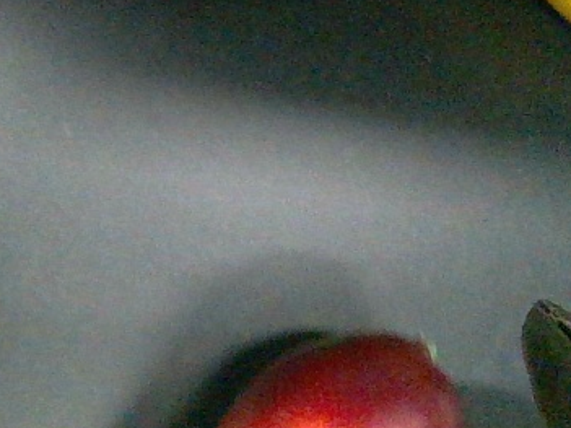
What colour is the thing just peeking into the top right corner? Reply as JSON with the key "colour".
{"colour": "yellow"}
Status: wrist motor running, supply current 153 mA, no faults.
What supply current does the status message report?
153 mA
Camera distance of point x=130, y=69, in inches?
8.1
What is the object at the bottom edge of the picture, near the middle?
A shiny, rounded red object
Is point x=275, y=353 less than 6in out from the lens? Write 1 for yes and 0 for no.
0
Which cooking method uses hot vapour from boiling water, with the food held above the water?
Steaming
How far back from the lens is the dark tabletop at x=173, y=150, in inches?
8.4
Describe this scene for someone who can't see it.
A dim, grainy view shows a mostly bare grey surface that falls into shadow towards the top. A glossy, rounded red object is partly in view at the bottom, with a dark object at the right edge and a bit of yellow in the top right corner.
